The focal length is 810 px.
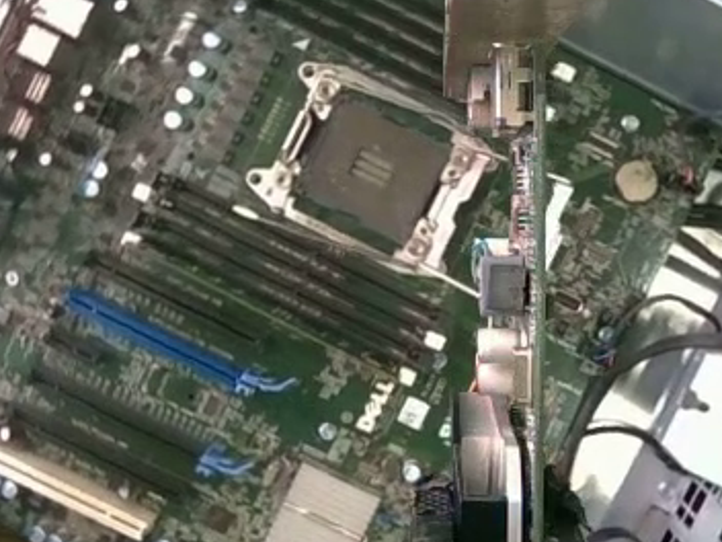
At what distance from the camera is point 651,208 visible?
0.370 m

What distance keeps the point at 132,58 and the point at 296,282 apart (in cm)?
12.9

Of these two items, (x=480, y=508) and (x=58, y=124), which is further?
(x=58, y=124)

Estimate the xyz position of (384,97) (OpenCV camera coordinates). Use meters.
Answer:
(0.012, -0.080, 0.374)

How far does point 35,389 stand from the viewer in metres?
0.402

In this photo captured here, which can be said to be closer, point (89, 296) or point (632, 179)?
point (632, 179)

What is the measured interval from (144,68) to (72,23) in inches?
1.49

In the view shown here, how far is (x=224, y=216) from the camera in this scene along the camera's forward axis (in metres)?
0.389

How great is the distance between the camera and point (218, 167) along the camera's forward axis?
389 millimetres

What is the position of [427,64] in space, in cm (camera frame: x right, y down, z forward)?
(3.2, -9.6, 37.6)

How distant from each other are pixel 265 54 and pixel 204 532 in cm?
22.8

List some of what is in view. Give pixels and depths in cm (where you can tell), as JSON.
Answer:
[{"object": "gpu", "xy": [511, 282]}, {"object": "motherboard", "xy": [275, 302], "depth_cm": 38.6}, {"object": "empty CPU socket", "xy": [362, 159], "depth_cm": 38.1}]

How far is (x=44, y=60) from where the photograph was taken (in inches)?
14.49

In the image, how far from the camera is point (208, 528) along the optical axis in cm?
39.6

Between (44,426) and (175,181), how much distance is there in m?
0.132

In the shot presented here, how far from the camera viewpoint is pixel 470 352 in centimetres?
37.9

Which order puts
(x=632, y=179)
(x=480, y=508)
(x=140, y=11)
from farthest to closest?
(x=140, y=11), (x=632, y=179), (x=480, y=508)

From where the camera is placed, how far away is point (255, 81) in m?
0.385
